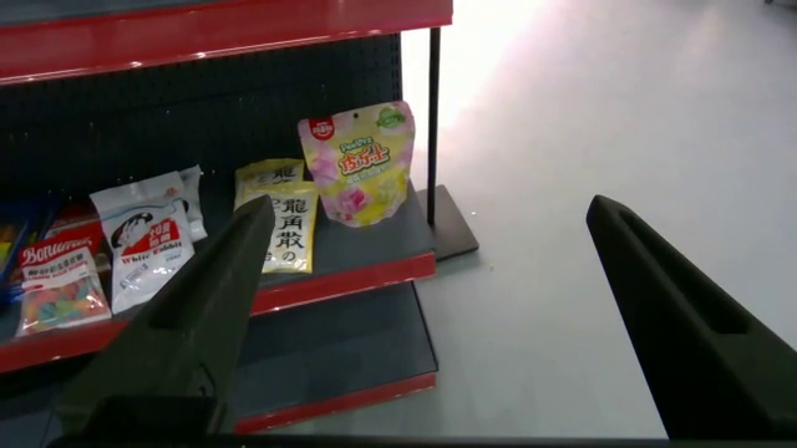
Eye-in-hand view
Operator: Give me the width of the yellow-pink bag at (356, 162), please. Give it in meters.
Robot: 0.159 meters
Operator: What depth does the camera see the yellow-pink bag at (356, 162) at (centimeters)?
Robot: 63.2 centimeters
